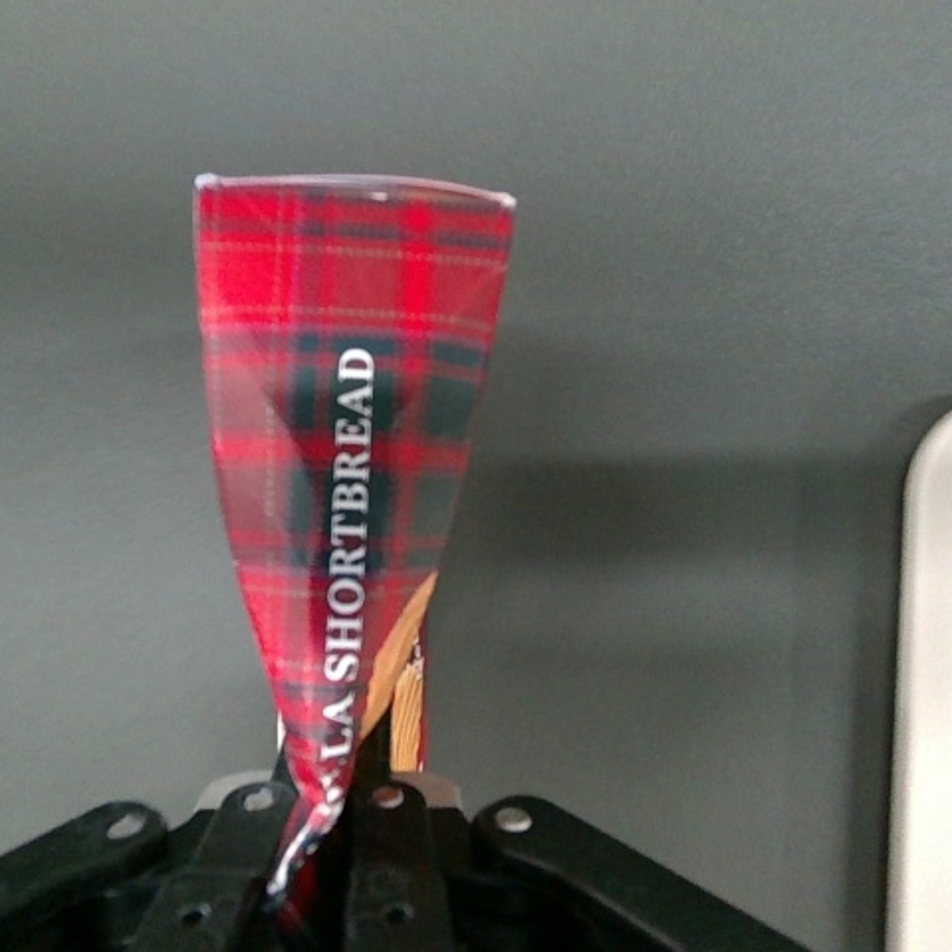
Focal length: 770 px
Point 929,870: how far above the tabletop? 0.0 in
